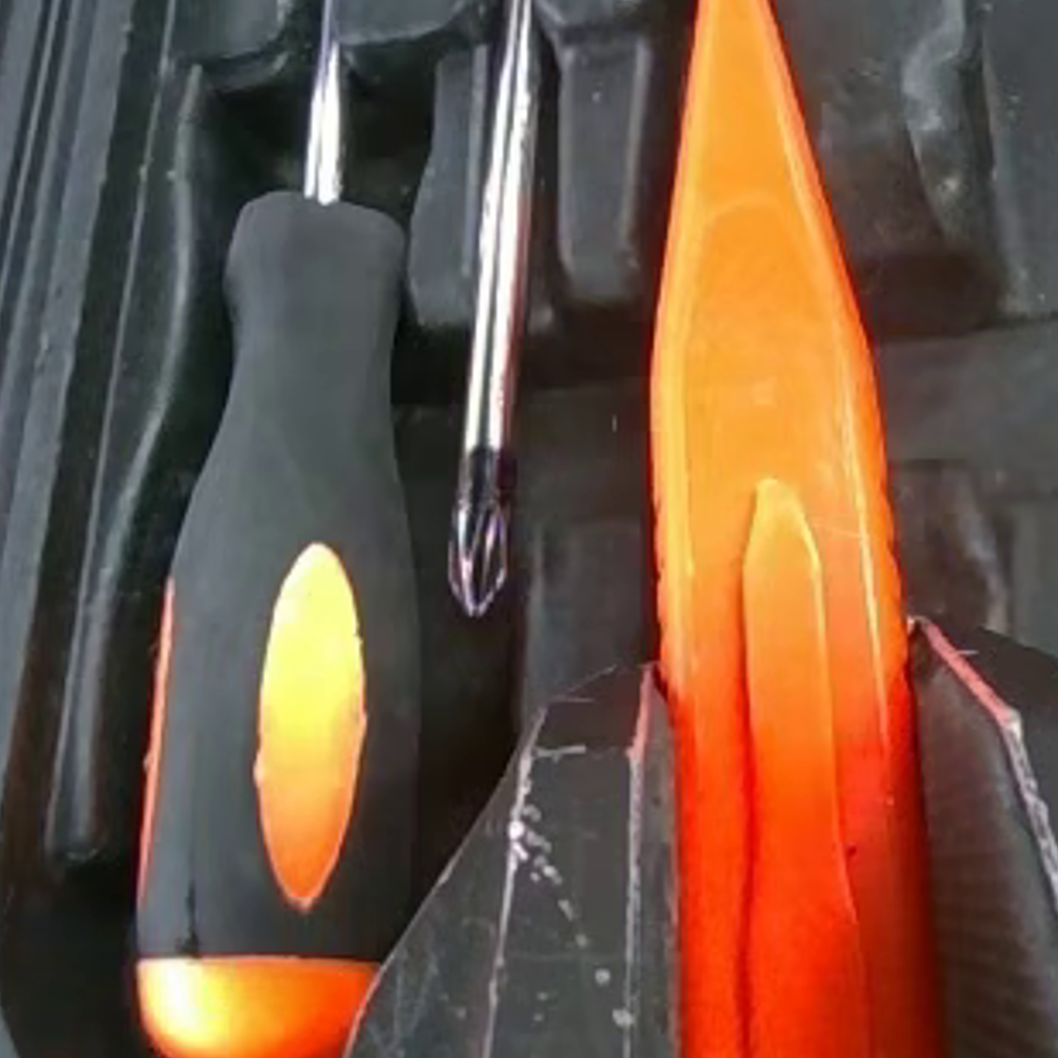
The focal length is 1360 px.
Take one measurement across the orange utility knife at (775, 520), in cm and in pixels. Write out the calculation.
True size ≈ 1.7 cm
Edges: (658, 527), (887, 514)
Apparent size = √((887 − 658)² + (527 − 514)²) = 229 px
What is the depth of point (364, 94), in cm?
14.0
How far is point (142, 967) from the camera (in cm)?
10.7
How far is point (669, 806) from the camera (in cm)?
8.1
